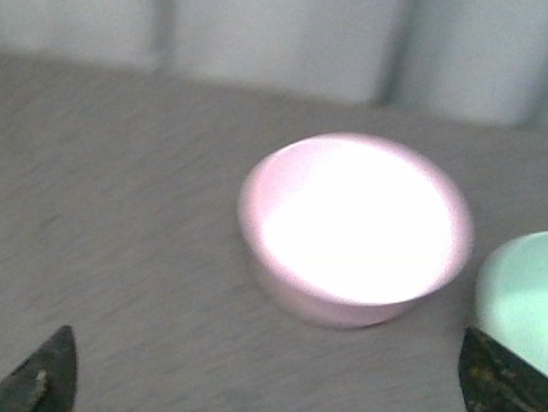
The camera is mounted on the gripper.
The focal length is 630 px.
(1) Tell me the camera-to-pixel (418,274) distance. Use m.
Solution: About 0.348m.
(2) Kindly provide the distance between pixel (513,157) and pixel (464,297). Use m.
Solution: My estimate is 0.140m.
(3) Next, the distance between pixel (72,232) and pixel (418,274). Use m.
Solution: Estimated: 0.206m.
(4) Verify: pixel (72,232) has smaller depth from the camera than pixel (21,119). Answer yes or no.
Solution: Yes
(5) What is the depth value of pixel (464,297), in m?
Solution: Maybe 0.383m.
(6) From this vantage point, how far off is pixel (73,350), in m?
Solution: Maybe 0.094m.
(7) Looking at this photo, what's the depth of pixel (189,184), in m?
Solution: Maybe 0.418m.
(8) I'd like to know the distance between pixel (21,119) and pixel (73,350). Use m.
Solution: Somewhere around 0.390m.
